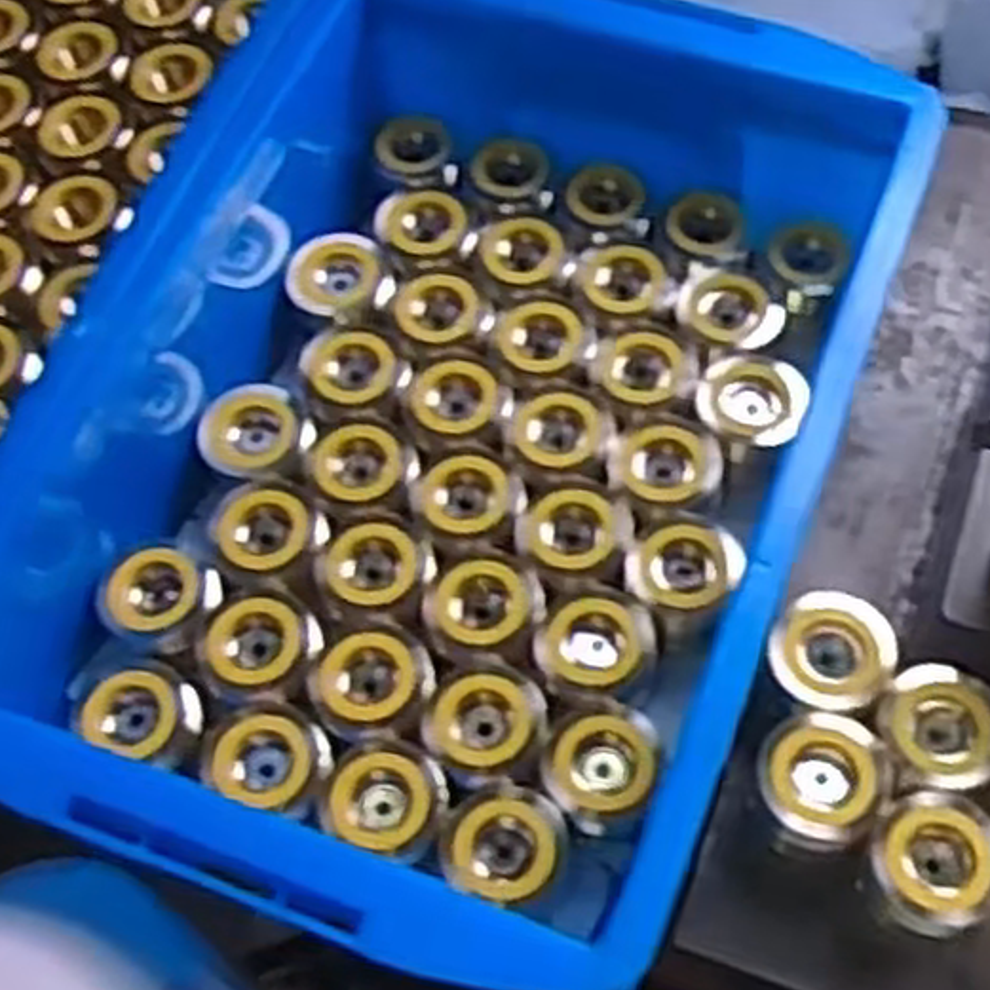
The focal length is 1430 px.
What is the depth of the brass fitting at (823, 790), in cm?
46.0
